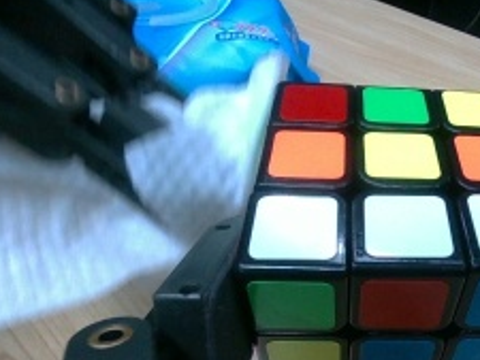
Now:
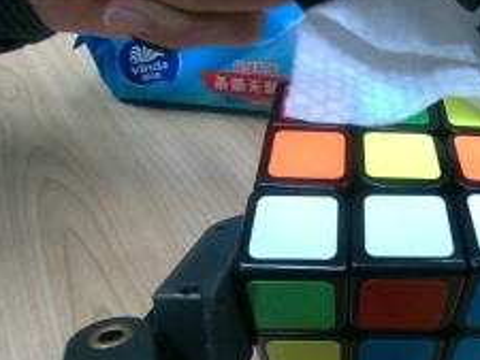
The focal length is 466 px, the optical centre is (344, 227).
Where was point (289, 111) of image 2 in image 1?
moved
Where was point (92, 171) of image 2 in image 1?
out of view
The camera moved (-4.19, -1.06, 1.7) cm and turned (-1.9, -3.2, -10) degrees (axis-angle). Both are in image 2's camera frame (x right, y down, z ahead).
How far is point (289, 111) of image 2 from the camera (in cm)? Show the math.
Match in image 1: it moved, so can't triangulate
Estimated depth ≈ 9.5 cm
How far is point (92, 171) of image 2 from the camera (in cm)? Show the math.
Match in image 1: out of view, so can't triangulate
Estimated depth ≈ 24.0 cm
